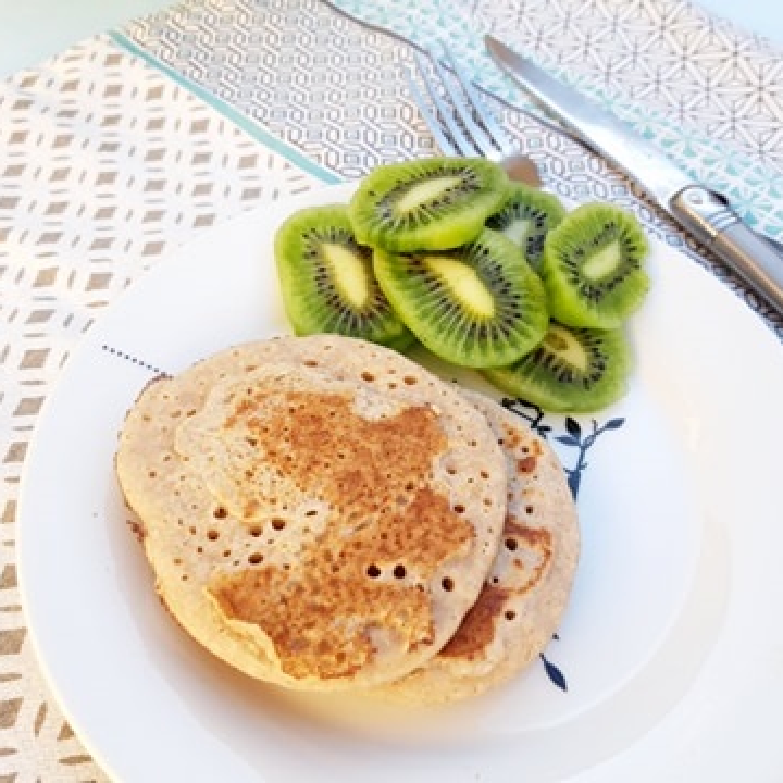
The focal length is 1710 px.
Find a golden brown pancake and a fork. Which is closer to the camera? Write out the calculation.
Golden brown pancake: pixel (316, 510), depth ≈ 43.5 cm
Fork: pixel (466, 118), depth ≈ 60.6 cm
Comparison: 43.5 < 60.6
Closer: golden brown pancake
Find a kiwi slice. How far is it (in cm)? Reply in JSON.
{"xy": [468, 301], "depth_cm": 50.0}
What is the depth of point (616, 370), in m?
0.505
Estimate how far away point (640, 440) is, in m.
0.497
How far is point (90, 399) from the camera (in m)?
0.477
